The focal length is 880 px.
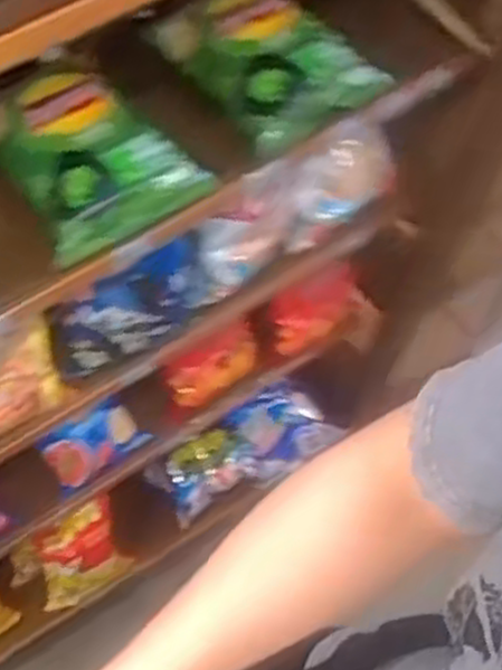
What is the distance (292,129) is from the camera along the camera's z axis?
3.372ft

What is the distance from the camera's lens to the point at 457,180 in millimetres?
1540

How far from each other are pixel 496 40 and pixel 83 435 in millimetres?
751

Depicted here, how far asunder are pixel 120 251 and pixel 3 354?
0.558 ft

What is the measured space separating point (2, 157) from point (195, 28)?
0.304 metres

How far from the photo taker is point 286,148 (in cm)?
103.6

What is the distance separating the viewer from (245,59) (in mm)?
1035

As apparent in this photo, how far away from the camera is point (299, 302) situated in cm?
144.5

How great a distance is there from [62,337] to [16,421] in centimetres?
11.2

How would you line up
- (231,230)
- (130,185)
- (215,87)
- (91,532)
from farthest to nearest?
(91,532) → (231,230) → (215,87) → (130,185)

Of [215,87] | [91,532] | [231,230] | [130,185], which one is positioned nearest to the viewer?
[130,185]

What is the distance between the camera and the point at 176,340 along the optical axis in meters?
1.178

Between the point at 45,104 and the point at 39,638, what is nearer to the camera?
the point at 45,104

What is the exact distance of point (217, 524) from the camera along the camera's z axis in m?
1.608

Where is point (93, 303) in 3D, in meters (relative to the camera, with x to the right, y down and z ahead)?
(-0.182, -0.034, 1.024)

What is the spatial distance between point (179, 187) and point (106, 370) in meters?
0.285

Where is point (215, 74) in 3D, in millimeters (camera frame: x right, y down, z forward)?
(-43, -277, 1041)

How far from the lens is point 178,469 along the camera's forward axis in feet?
4.978

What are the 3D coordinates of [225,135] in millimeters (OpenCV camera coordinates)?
(-36, -239, 1166)

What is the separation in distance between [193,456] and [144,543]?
0.254 meters

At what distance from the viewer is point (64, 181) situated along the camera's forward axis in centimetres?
89.1

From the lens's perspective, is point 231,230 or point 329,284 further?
point 329,284

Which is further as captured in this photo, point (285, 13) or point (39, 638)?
point (39, 638)
